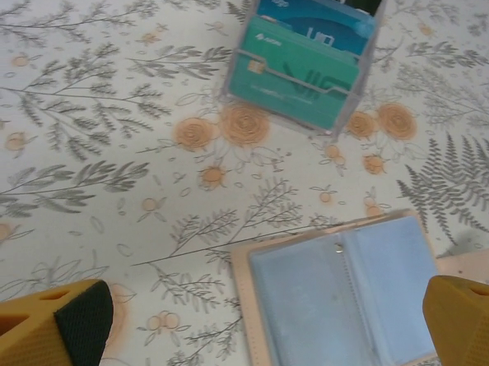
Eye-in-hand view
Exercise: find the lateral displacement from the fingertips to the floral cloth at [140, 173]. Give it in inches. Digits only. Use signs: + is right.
-3.5
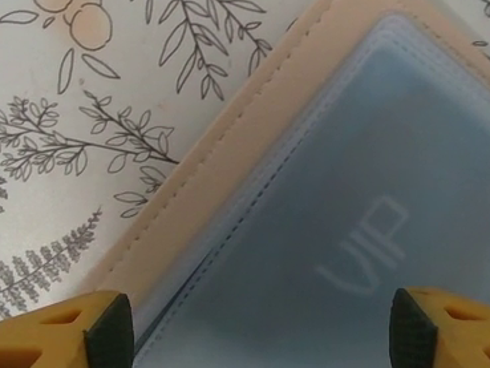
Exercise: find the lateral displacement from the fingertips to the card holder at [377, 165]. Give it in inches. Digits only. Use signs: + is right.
0.9
